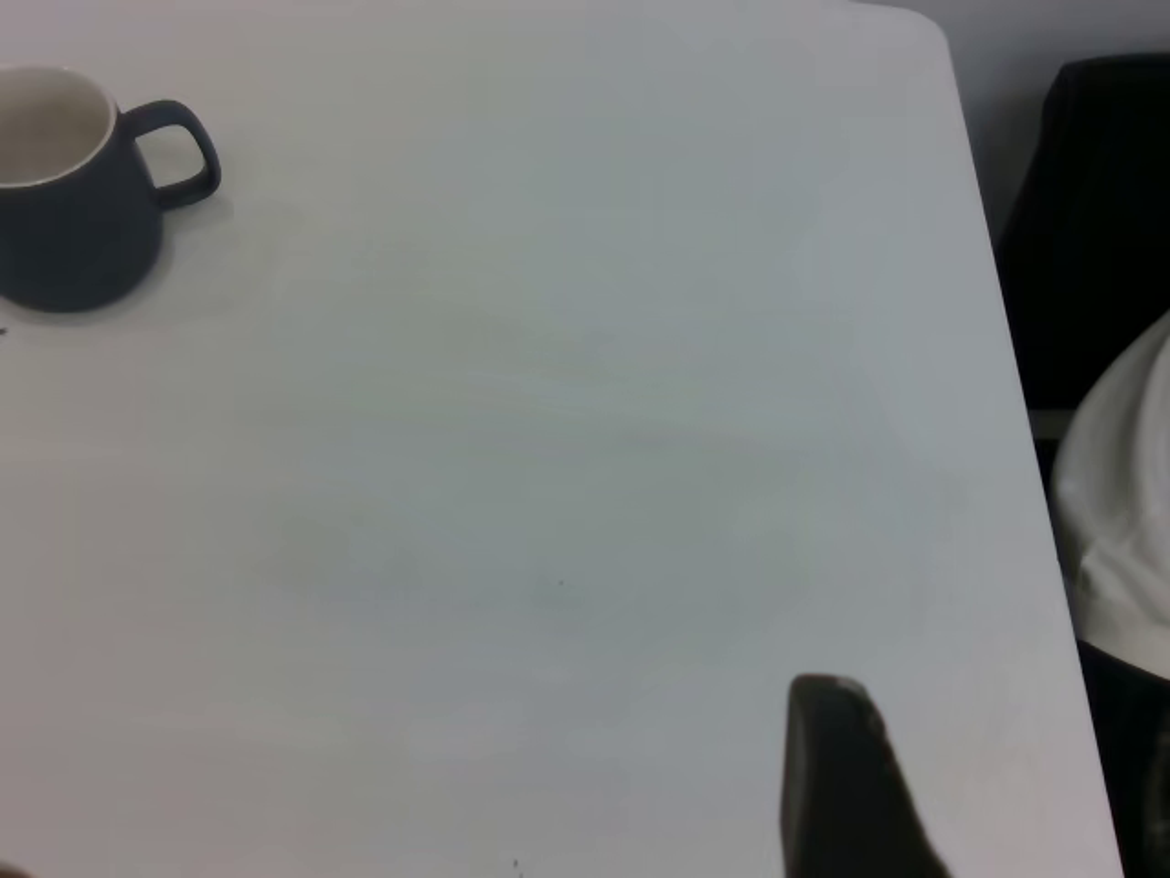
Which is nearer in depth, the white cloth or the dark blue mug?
dark blue mug

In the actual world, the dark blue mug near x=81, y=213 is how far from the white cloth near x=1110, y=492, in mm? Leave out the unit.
628

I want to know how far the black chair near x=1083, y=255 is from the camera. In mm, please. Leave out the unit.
857

